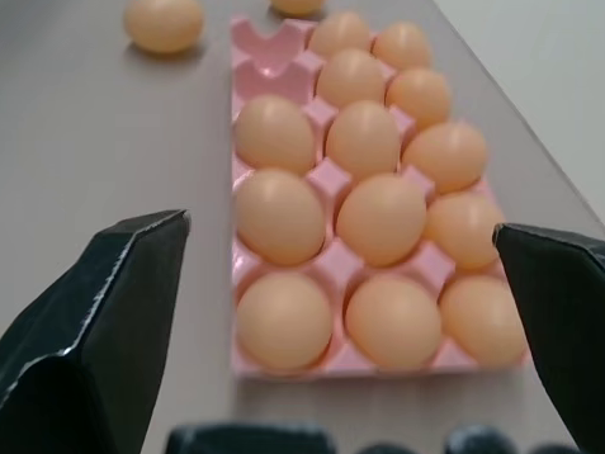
- nearer of the spot at pixel (x=406, y=190) and the spot at pixel (x=113, y=298): The spot at pixel (x=113, y=298)
- farther from lens, the spot at pixel (x=428, y=60) or the spot at pixel (x=571, y=408): The spot at pixel (x=428, y=60)
- the spot at pixel (x=244, y=80) distance from viewpoint: 29.2 cm
- the spot at pixel (x=594, y=264) camera depth: 7.0 cm
- the spot at pixel (x=132, y=308) depth (from camera): 7.1 cm
- the spot at pixel (x=406, y=190) → the spot at pixel (x=571, y=408) length: 16.2 cm
